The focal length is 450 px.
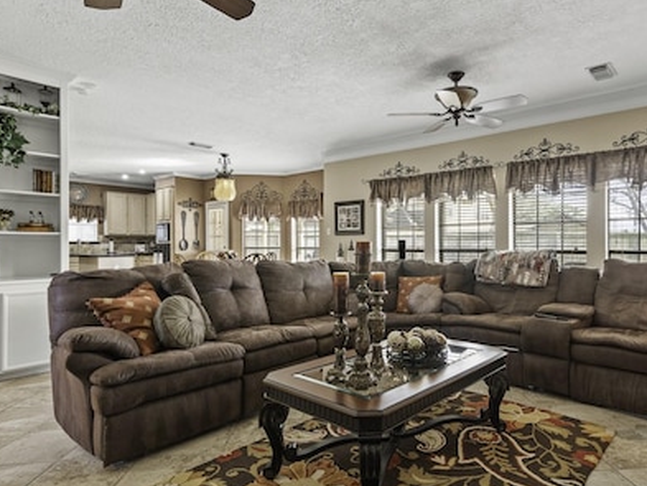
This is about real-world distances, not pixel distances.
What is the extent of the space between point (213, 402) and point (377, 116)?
13.2 feet

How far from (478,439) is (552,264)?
86.4 inches

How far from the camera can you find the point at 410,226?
6.81 metres

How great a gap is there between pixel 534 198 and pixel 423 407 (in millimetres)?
4078

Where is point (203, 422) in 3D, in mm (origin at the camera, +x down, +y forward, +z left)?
(1092, 2880, 708)

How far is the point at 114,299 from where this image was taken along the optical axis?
3.10 m

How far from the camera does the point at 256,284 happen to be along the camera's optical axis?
13.4 ft

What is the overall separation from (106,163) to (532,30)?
8.03 metres

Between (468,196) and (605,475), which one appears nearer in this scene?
(605,475)

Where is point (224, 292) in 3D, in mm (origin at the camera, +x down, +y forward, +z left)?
(400, 3819, 771)

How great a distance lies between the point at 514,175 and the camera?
210 inches

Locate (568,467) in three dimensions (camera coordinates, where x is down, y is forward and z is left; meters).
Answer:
(1.18, 2.23, -1.29)

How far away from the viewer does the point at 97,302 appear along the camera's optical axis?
3026mm

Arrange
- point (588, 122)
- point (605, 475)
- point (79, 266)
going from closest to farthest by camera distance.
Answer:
1. point (605, 475)
2. point (588, 122)
3. point (79, 266)

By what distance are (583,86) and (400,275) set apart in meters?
2.72

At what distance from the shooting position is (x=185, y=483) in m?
2.34

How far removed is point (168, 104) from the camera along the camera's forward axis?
17.9 feet

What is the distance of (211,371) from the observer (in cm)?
292

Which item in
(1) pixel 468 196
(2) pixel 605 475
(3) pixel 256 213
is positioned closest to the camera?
(2) pixel 605 475

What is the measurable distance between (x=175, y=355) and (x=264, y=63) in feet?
8.54

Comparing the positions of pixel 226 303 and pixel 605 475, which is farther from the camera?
pixel 226 303

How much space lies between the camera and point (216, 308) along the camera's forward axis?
3697 millimetres

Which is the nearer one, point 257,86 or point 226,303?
point 226,303
